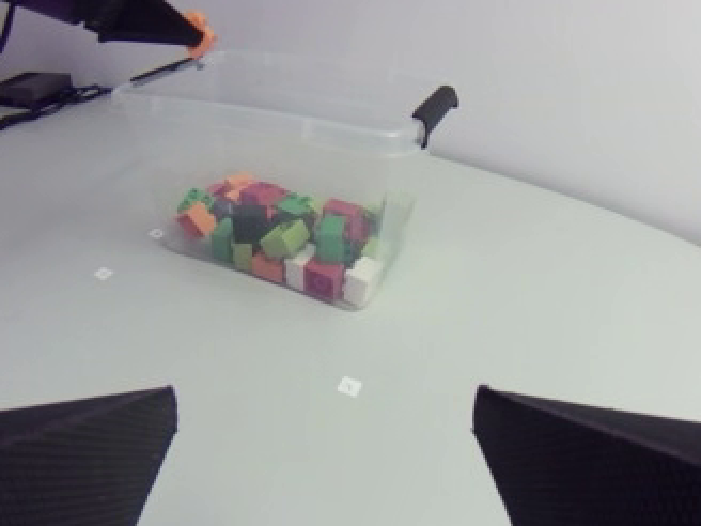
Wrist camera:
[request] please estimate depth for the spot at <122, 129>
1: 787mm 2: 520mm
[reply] 1
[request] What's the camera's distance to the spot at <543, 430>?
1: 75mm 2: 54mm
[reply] 1
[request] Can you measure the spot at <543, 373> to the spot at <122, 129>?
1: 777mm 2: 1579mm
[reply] 1
